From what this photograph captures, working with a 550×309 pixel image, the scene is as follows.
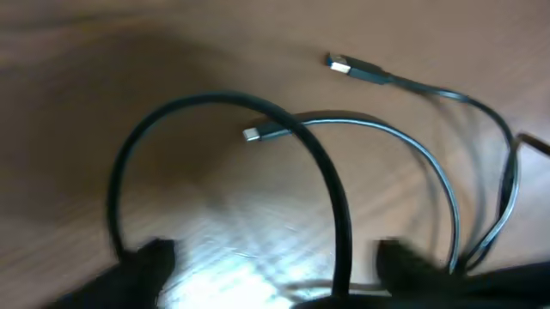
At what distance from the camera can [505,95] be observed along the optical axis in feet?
0.764

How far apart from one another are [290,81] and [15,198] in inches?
6.15

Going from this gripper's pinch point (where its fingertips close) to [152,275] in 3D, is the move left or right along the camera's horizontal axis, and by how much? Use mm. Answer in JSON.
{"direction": "left", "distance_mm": 36}

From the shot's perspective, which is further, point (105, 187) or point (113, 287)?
point (105, 187)

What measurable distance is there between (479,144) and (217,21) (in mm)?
218

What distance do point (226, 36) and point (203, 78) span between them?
3.0cm

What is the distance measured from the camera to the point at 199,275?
15.5 cm

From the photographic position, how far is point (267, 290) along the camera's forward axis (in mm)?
166

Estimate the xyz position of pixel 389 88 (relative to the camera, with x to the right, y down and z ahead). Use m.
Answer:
(0.080, -0.047, 0.198)

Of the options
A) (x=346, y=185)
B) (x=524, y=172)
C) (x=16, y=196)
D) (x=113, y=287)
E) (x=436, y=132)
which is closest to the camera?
(x=113, y=287)

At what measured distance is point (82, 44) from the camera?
143mm

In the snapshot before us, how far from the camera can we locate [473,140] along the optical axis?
220 millimetres

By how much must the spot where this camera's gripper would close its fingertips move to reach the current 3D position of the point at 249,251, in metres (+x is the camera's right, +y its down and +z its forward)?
(-0.015, 0.023, 0.069)

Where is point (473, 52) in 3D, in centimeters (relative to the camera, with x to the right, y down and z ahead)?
(15.9, -8.3, 22.4)

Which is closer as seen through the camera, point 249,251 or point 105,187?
point 105,187

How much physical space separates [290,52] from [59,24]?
0.408 feet

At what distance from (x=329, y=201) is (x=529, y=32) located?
0.243 meters

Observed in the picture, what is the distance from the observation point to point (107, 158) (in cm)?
14.4

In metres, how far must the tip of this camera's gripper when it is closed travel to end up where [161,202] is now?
0.084

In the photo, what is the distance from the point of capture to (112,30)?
147 millimetres

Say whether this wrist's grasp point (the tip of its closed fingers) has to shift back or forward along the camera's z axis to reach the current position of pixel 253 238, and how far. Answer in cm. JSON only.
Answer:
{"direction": "forward", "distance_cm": 7.0}

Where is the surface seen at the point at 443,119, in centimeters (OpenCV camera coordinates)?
(12.7, -2.7, 21.2)

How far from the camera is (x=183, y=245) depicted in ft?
0.504

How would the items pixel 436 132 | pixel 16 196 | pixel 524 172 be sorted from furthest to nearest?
pixel 524 172 → pixel 436 132 → pixel 16 196

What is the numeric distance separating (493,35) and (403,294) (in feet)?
0.824

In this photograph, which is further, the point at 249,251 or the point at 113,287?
the point at 249,251

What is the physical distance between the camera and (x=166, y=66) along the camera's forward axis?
0.508 ft
